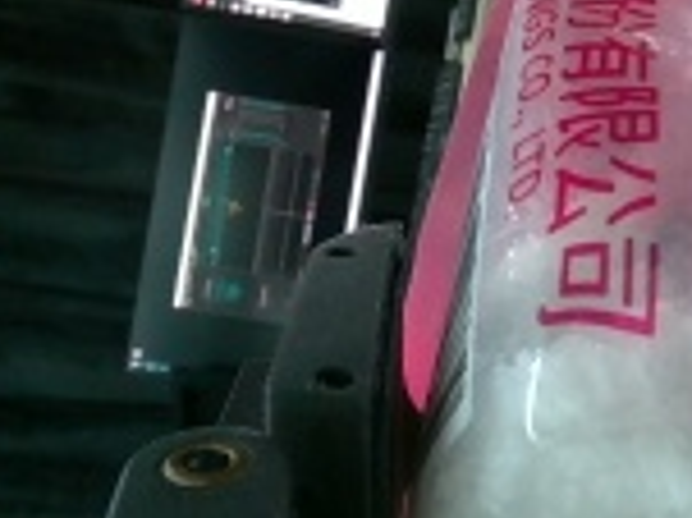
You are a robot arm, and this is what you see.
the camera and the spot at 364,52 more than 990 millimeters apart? Yes.
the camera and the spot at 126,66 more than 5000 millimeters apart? No.
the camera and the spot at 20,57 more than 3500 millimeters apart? No.
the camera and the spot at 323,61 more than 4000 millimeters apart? No.
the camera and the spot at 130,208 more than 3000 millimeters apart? No.
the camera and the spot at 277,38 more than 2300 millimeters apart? No.
